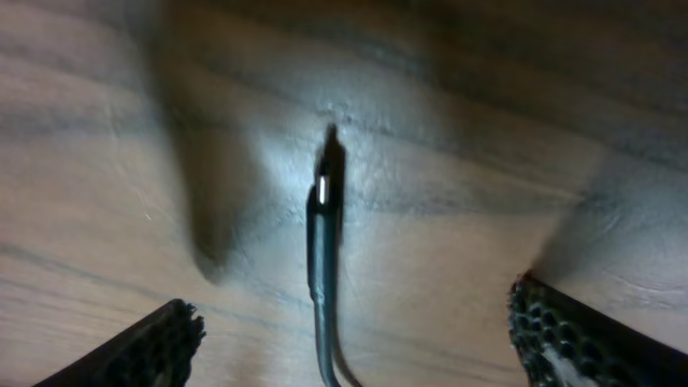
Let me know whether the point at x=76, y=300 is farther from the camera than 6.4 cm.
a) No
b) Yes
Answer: b)
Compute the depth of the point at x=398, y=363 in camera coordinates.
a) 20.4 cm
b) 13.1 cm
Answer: b)
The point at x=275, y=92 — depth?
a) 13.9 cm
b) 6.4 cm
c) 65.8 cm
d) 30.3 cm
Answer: b)
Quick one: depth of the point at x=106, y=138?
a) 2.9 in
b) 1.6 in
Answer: a)
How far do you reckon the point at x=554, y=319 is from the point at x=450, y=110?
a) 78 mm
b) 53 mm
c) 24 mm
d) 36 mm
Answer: b)
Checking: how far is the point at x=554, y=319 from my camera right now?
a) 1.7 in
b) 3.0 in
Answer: b)
